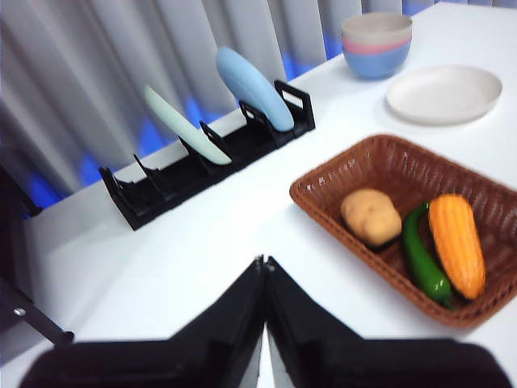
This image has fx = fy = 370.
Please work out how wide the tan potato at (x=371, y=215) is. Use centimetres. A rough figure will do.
Around 6 cm across.

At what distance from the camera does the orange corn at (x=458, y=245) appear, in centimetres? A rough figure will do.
Its depth is about 40 cm.

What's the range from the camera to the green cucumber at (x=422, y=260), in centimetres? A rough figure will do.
41 cm.

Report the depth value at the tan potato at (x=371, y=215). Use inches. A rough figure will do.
17 in.

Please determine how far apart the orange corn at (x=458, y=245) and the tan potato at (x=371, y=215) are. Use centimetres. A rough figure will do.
That's roughly 10 cm.

